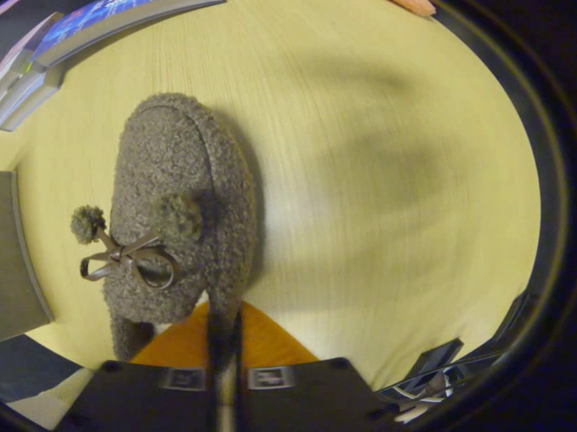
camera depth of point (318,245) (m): 0.159
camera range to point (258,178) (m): 0.159
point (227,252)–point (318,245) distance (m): 0.073
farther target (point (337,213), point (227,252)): point (337,213)
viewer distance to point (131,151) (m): 0.101
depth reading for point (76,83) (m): 0.156
